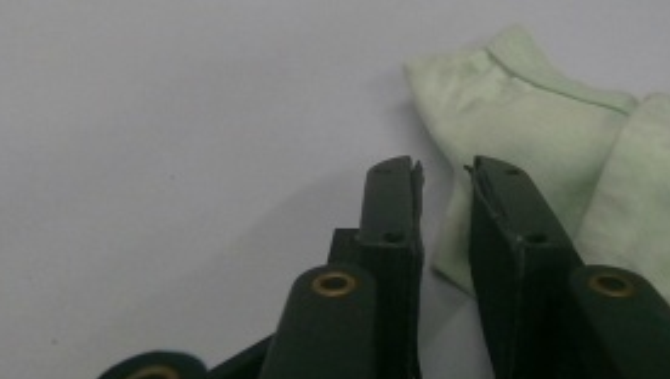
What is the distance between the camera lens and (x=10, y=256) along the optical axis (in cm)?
11.3

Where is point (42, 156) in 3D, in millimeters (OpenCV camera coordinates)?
(-65, -7, 125)

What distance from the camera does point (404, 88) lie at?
132 mm

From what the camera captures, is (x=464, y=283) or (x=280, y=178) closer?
(x=464, y=283)

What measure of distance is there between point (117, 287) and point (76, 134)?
0.134 ft

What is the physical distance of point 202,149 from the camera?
0.410 ft

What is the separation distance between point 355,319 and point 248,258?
5.3 cm

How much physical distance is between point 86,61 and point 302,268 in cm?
8.0

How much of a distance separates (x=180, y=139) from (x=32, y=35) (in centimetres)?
5.5

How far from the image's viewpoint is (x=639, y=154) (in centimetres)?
9.8

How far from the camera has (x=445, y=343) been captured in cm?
10.1

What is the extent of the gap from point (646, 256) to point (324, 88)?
82mm

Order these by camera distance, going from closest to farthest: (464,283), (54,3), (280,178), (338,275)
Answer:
(338,275)
(464,283)
(280,178)
(54,3)

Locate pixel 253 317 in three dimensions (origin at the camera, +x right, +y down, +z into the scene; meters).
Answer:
(-0.015, 0.025, 0.105)

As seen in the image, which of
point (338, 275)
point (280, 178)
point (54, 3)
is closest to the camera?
point (338, 275)

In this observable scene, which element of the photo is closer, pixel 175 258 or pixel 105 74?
pixel 175 258

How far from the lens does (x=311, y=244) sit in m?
0.113

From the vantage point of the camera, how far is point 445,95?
11.3 centimetres

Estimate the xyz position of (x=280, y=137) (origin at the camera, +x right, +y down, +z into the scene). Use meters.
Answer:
(-0.013, -0.012, 0.126)

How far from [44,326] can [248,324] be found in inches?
1.49

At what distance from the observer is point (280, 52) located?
0.140 m

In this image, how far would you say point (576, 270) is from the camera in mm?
68

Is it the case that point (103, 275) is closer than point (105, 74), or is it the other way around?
point (103, 275)
